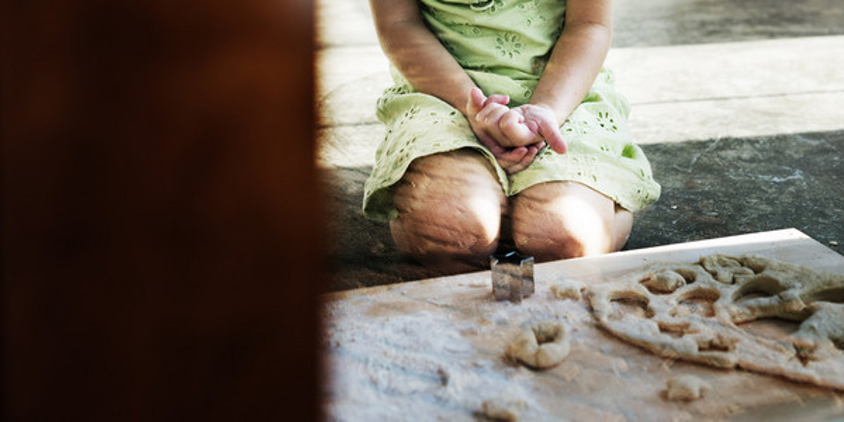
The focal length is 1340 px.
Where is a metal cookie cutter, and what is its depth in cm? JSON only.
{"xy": [511, 276], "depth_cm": 107.6}
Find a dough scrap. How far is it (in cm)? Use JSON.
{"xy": [540, 345], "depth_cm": 100.6}
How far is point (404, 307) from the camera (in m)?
1.078
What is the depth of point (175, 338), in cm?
67.9
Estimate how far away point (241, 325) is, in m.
0.684
